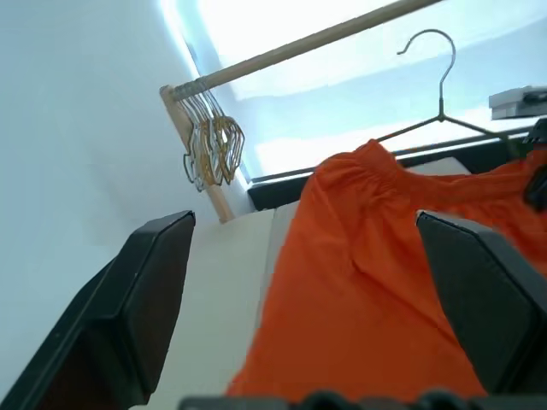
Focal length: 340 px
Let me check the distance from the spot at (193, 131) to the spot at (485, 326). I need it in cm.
Roughly 69.6 centimeters
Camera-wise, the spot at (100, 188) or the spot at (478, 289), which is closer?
The spot at (478, 289)
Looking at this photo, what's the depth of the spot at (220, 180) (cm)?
Roughly 64.0 centimeters
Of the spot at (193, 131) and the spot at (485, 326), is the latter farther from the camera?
No
